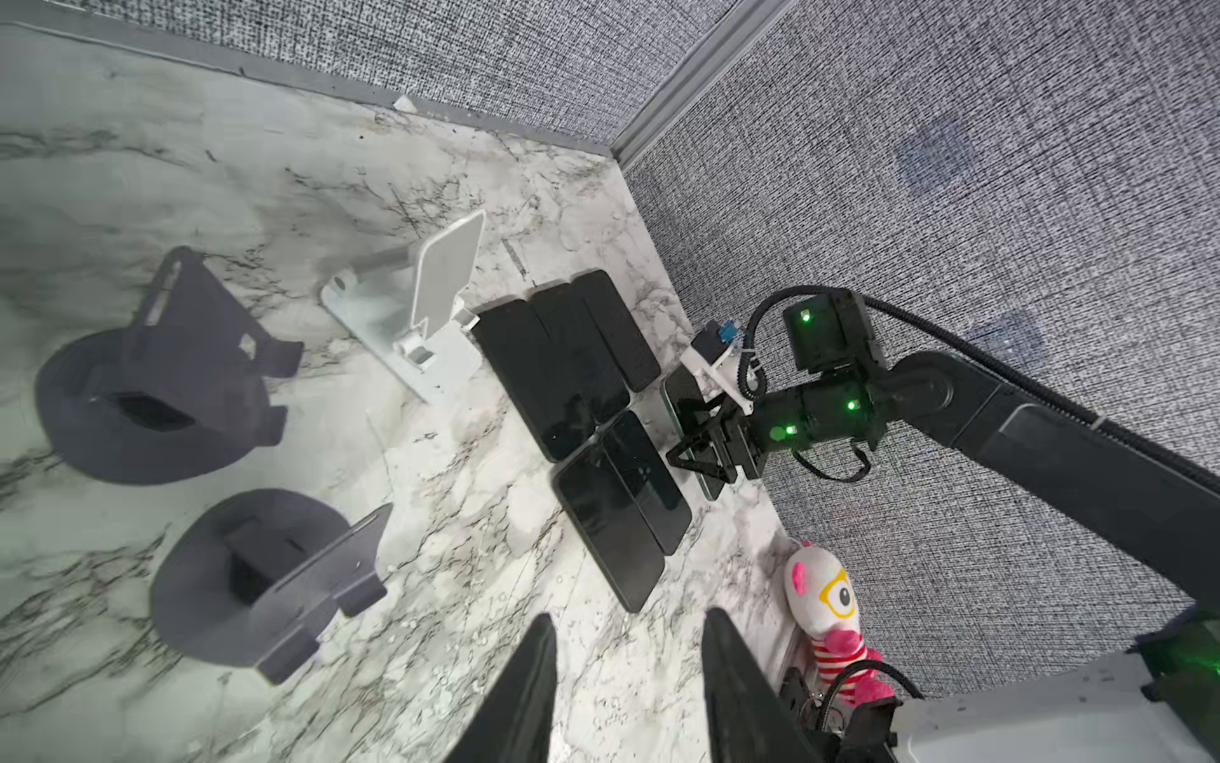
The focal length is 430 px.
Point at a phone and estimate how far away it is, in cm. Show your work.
Pixel: (518, 348)
Opposite edges: (495, 307), (578, 448)
Size in pixels = √((578 - 495)² + (448 - 307)²) = 164 px
Real size ≈ 14.8 cm
Depth = focal length · real size / size in pixels = 430 · 14.8 / 164 = 38.8 cm
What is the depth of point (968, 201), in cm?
50.6
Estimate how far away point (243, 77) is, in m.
0.31
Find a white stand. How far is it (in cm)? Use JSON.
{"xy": [417, 290], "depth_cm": 25.8}
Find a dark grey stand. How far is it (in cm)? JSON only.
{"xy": [260, 573], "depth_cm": 20.5}
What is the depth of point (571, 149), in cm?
59.1
